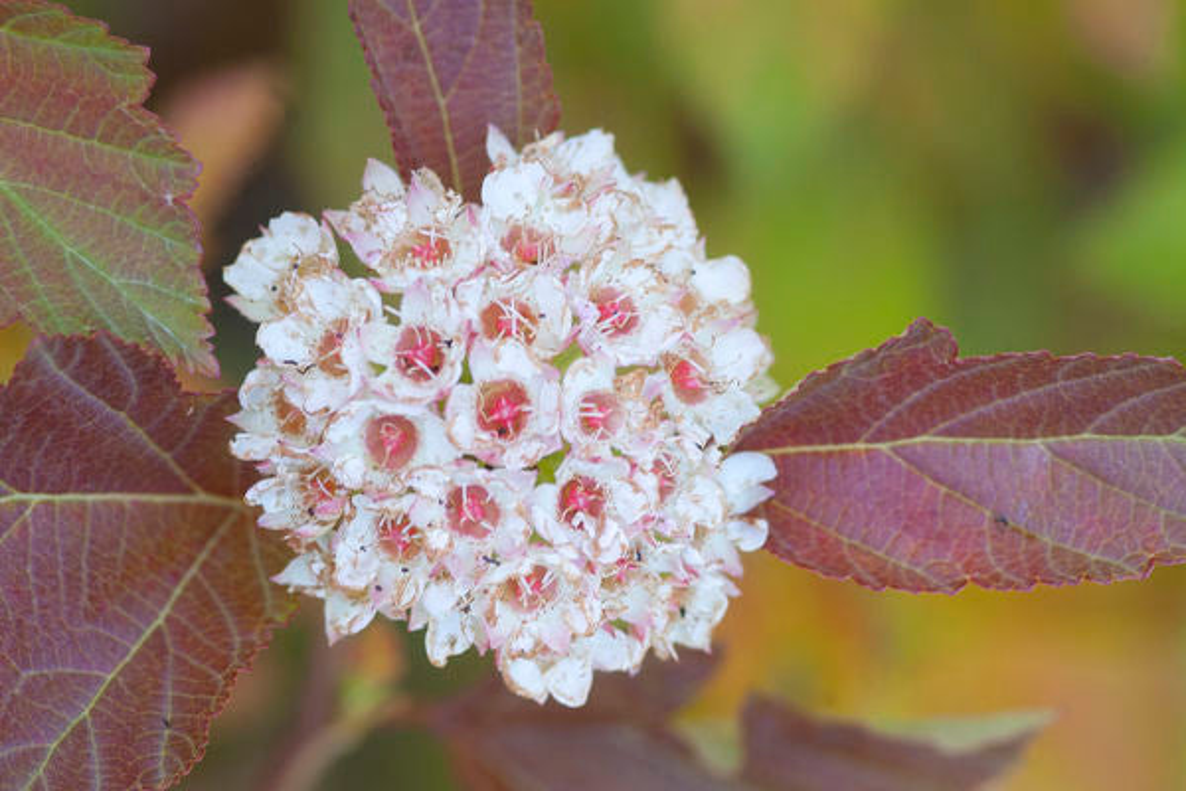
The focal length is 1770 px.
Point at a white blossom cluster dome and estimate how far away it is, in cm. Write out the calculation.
Pixel: (510, 412)
Endpoints: (285, 214), (720, 617)
Span in the image = √((720 - 285)² + (617 - 214)²) = 593 px
True span ≈ 4.4 cm
Depth = focal length · true span / span in the image = 1770 · 4.4 / 593 = 13.1 cm
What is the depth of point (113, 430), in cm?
13.3
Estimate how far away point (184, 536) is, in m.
0.140
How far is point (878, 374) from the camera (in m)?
0.138
